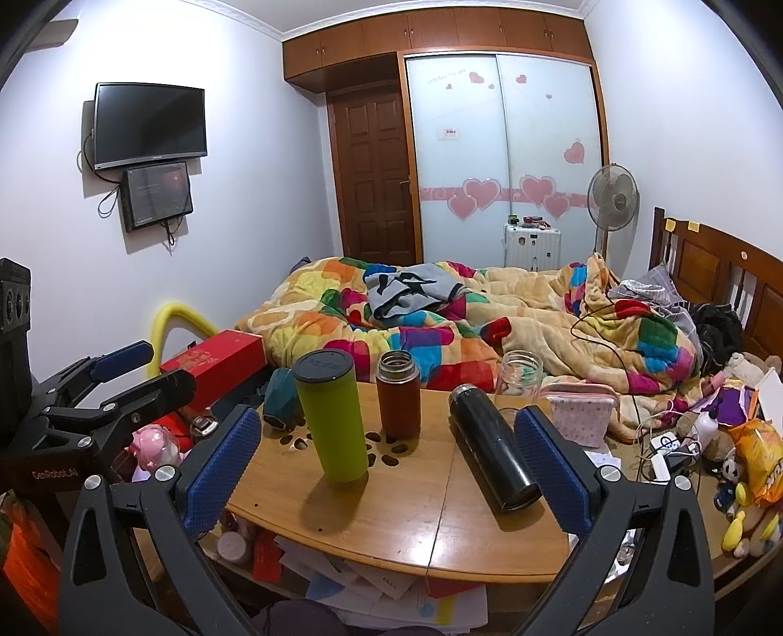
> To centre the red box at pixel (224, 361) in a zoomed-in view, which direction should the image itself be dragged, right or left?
Right
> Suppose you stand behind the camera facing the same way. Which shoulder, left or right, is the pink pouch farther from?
Left
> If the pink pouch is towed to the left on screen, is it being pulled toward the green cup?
Yes
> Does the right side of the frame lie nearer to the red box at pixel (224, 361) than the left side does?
No
